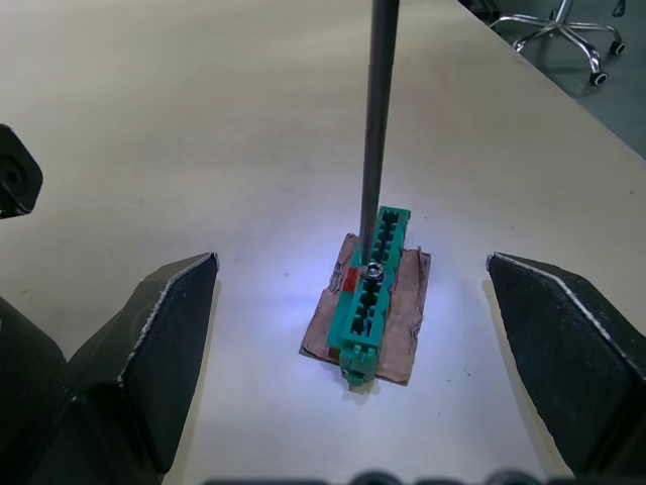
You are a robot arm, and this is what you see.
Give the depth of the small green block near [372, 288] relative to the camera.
around 10 cm

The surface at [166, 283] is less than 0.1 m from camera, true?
yep

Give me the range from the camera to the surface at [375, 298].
around 9 cm

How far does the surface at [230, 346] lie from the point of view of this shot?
around 10 cm

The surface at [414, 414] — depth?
around 9 cm

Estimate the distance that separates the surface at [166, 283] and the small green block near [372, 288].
around 5 cm

